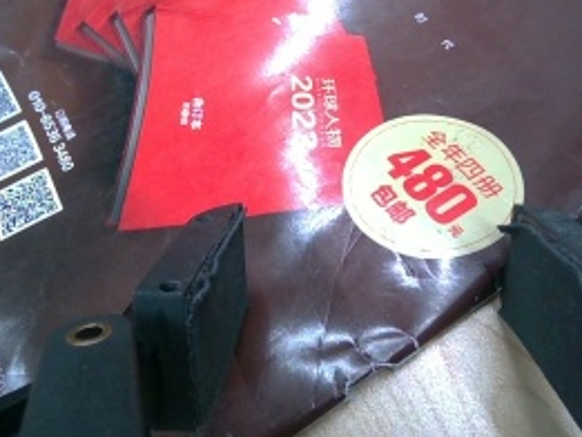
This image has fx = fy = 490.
Operator: Say the depth of the spot at pixel (255, 433).
A) 1.0 in
B) 2.0 in
C) 8.4 in
D) 4.1 in
Robot: D
Operator: How far is the spot at pixel (563, 170) from where the picture was taken?
A) 4.6 in
B) 3.2 in
Robot: A
Operator: For the log: distance between the round yellow sticker @ (433, 186) and the spot at pixel (68, 299)?
A) 3.7 in
B) 0.8 in
C) 2.3 in
D) 1.4 in
Robot: A
Operator: Estimate the camera's range to the round yellow sticker @ (433, 186).
A) 3.3 in
B) 4.8 in
Robot: B
Operator: What's the range from the camera to the spot at pixel (88, 25)?
A) 0.7 in
B) 6.5 in
C) 1.5 in
D) 3.1 in
Robot: B
Operator: Which is farther out, the spot at pixel (181, 333) or the spot at pixel (119, 288)?
A) the spot at pixel (181, 333)
B) the spot at pixel (119, 288)
Robot: B
